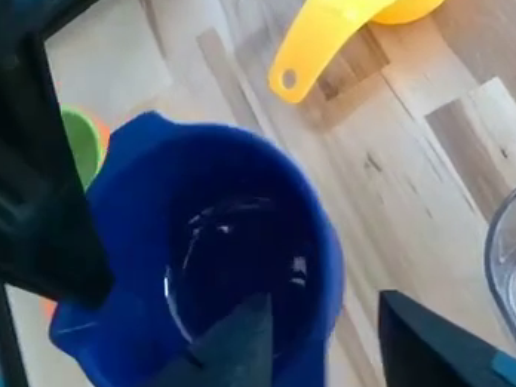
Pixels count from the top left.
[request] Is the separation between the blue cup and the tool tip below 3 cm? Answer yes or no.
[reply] no
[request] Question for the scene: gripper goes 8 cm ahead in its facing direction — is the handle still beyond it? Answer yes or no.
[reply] yes
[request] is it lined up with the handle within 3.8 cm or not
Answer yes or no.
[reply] no
